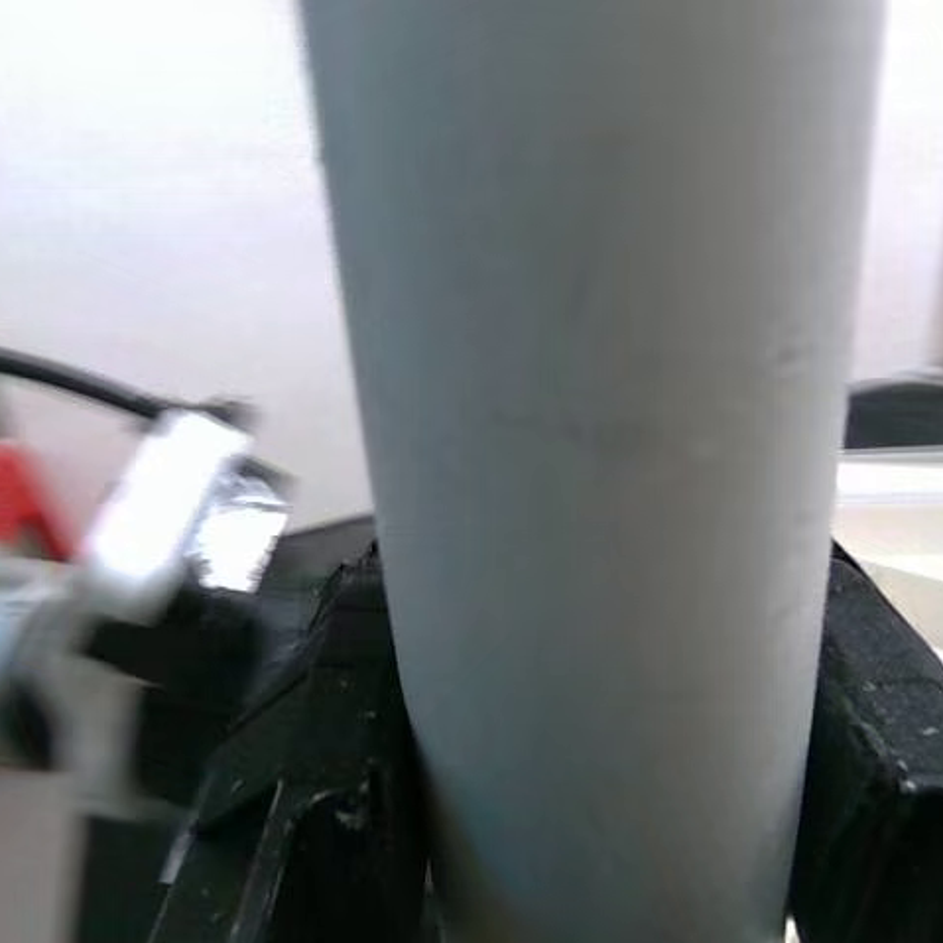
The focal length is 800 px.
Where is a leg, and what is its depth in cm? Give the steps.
Position in the image: (593, 392)
Opposite edges: (371, 472), (835, 472)
Size in pixels = 835 - 371 = 464 px
Real size ≈ 3.3 cm
Distance from the camera = focal length * real size / size in pixels = 800 * 3.3 / 464 = 5.7 cm
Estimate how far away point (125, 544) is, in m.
0.123
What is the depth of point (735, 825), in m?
0.059
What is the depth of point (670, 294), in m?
0.052
